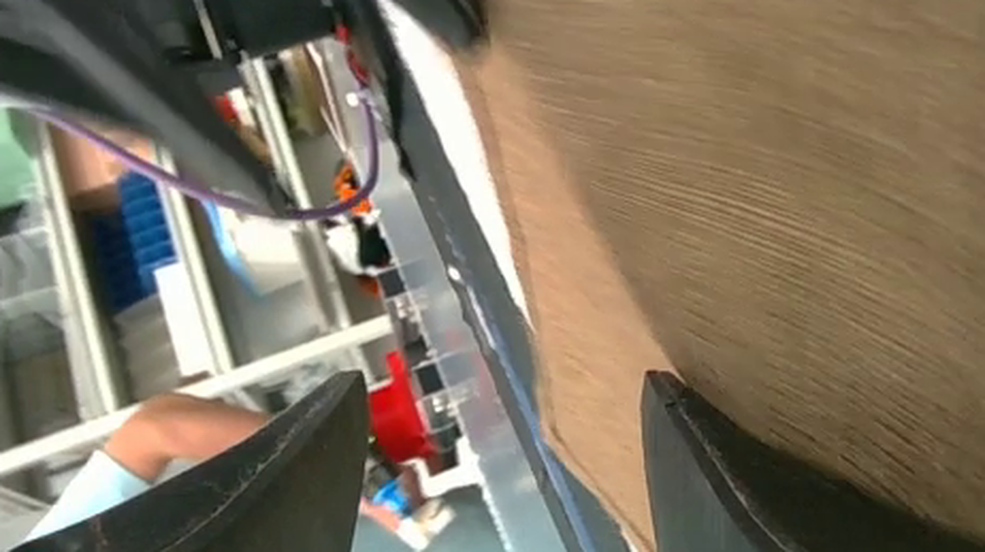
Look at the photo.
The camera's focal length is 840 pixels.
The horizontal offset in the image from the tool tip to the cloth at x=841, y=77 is 35 millimeters to the right.
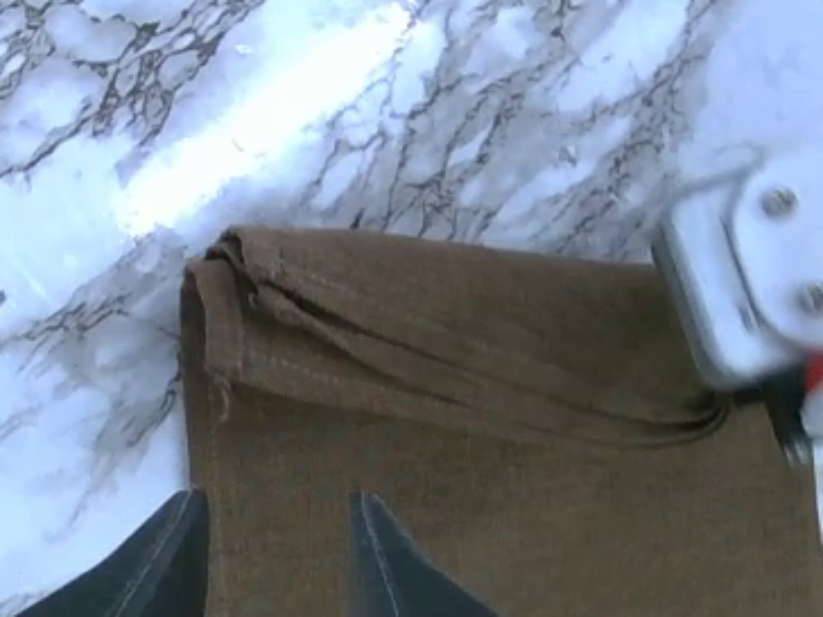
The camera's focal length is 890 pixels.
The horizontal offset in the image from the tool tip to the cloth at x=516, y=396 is 69 millimeters to the right.
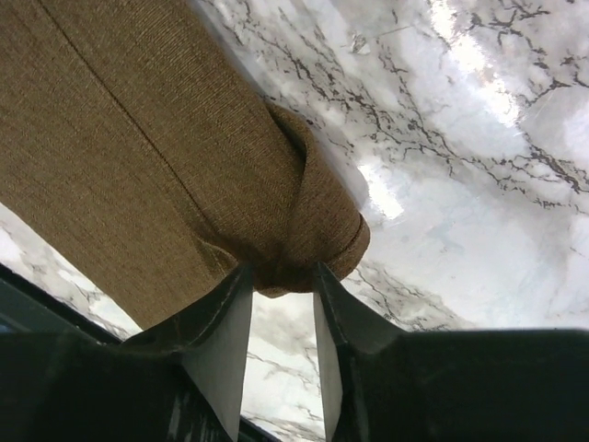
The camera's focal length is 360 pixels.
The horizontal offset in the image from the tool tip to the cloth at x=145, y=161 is 67 millimeters to the left.
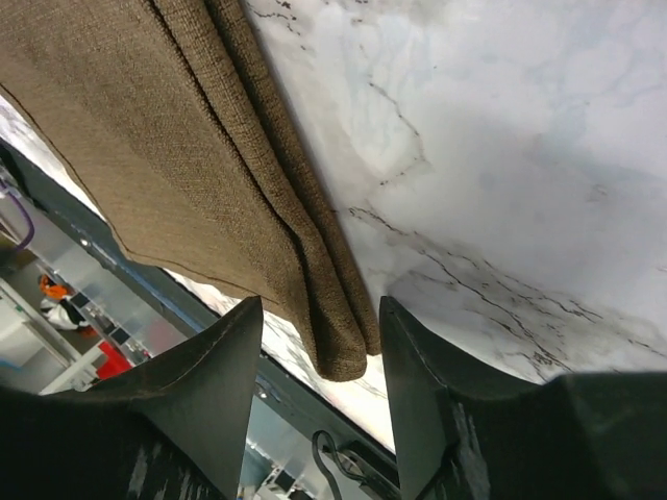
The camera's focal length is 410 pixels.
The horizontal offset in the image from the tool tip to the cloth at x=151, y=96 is 58 millimeters to the left.
